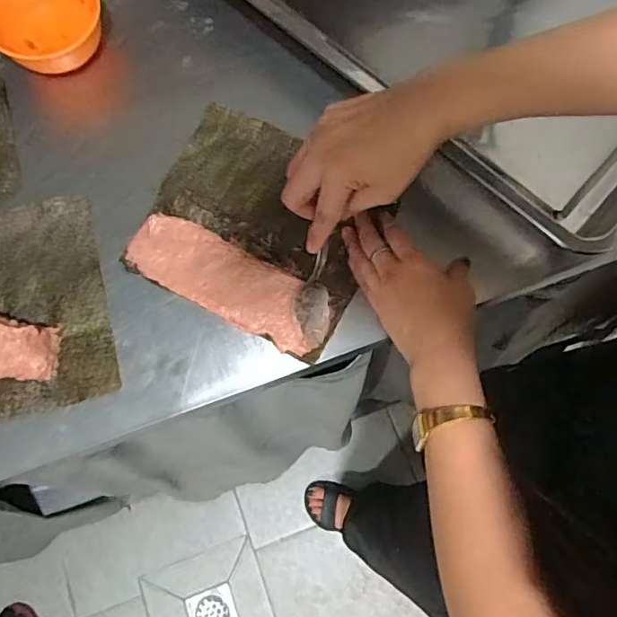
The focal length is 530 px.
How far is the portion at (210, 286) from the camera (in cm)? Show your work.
Edge pixels: (127, 247), (313, 348)
True size ≈ 18.2 cm
Size in the image = √((313 − 127)² + (348 − 247)²) = 212 px
Distance from the camera = focal length × true size / size in the image = 530 × 18.2 / 212 = 45.5 cm
